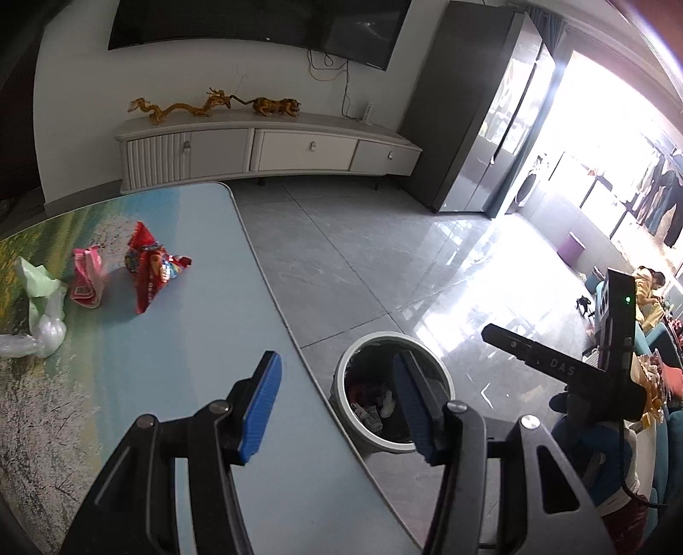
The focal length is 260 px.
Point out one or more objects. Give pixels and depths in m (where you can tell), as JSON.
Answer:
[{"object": "red snack bag", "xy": [150, 269], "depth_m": 0.191}, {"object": "round white trash bin", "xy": [342, 376], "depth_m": 0.439}, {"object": "pink wrapper", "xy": [86, 282]}, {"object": "table", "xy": [179, 367], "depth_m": 0.184}, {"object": "white TV cabinet", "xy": [265, 150], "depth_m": 1.093}, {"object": "clear plastic bag", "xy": [39, 342]}]

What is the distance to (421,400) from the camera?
8.1cm

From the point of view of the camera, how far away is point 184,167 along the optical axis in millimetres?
922

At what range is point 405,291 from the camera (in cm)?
106.9

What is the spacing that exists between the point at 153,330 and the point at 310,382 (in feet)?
0.51

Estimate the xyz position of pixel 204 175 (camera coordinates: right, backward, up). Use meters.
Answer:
(-0.612, -1.013, 0.517)

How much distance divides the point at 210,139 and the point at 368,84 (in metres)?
1.11

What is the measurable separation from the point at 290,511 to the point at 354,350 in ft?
1.17

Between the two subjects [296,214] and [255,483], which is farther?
[296,214]

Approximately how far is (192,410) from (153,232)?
0.24 meters

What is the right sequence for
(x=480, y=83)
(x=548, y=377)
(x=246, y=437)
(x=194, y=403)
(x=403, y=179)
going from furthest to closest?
(x=403, y=179)
(x=480, y=83)
(x=548, y=377)
(x=194, y=403)
(x=246, y=437)

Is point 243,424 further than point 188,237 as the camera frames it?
No

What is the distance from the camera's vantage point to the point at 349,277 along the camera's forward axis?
40.51 inches

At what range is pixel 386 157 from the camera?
151.7 centimetres

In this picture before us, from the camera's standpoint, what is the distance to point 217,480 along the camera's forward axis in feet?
0.15

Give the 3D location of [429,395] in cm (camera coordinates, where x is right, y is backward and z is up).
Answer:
(3.2, -8.2, -3.8)

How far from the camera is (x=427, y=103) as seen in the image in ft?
4.82

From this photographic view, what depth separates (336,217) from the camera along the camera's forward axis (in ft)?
4.30
